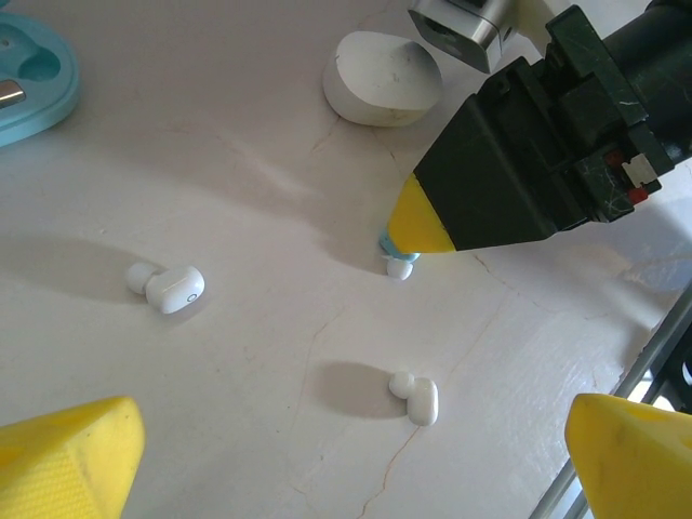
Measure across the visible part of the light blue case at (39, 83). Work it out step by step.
Physical span ≈ 3.8 cm
Opposite edges: (39, 24), (39, 131)
Apparent span = 131 − 24 = 107 px
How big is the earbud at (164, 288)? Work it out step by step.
Physical span ≈ 2.8 cm
Opposite edges: (128, 285), (202, 292)
Apparent span = √((202 − 128)² + (292 − 285)²) = 74 px
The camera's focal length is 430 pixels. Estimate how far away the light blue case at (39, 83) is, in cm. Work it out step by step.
Depth = focal length × physical span / apparent span = 430 × 3.8 / 107 = 15.3 cm
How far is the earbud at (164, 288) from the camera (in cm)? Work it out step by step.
Depth = focal length × physical span / apparent span = 430 × 2.8 / 74 = 16.3 cm
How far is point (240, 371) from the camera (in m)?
0.174
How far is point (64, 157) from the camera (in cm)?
16.2
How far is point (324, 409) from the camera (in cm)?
18.5
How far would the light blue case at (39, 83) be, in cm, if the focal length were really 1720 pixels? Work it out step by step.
Depth = focal length × physical span / apparent span = 1720 × 3.8 / 107 = 61.1 cm
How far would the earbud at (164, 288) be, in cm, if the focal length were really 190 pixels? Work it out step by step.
Depth = focal length × physical span / apparent span = 190 × 2.8 / 74 = 7.2 cm
